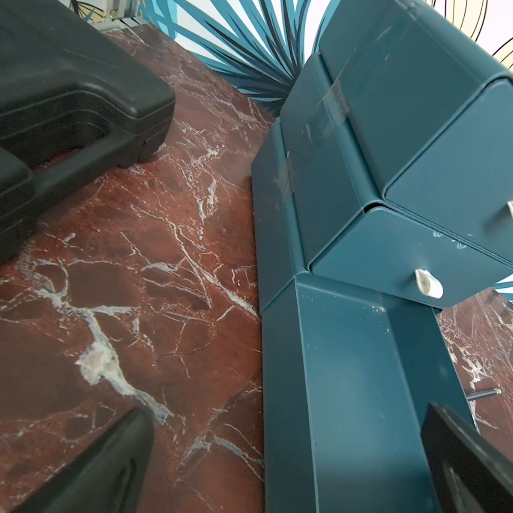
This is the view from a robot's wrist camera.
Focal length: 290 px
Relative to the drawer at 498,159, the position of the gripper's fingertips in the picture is lower.
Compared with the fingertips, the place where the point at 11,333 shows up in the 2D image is higher.
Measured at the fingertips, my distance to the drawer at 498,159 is 16.2 cm.
